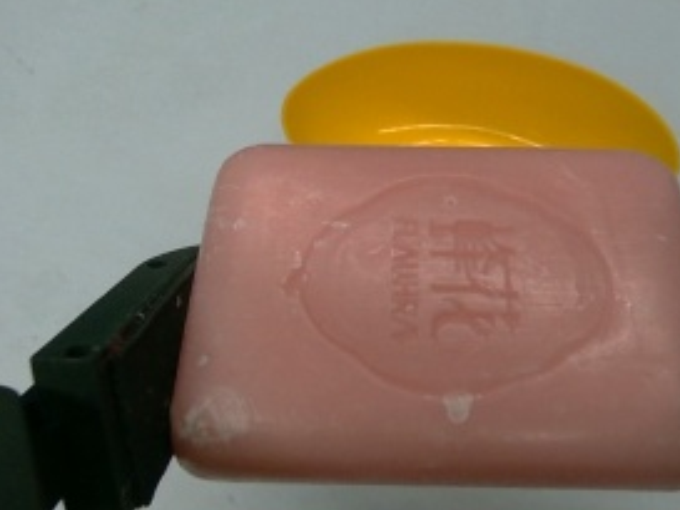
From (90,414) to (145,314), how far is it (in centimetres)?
1.5

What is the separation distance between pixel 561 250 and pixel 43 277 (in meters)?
0.227

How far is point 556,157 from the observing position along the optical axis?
8.3cm

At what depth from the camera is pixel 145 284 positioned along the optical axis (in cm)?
8.3

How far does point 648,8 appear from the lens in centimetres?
26.1

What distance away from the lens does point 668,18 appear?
0.838 feet

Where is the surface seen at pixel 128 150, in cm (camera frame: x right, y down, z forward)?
(-10.1, -5.1, 27.0)

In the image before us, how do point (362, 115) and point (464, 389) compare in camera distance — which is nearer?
point (464, 389)

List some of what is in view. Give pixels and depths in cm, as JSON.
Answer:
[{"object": "yellow bowl", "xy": [479, 95], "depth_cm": 19.7}]

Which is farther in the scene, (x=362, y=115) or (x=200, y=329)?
(x=362, y=115)

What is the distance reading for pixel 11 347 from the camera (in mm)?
225

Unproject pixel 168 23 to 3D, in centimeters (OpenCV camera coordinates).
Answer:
(-9.7, -13.2, 31.7)

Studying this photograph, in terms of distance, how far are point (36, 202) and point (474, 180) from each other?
0.242 metres

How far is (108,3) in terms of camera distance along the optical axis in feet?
1.104

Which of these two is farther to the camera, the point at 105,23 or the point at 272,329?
the point at 105,23

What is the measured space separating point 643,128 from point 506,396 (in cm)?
13.7

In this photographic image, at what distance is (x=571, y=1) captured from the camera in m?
0.273

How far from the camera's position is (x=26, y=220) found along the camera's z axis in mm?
258
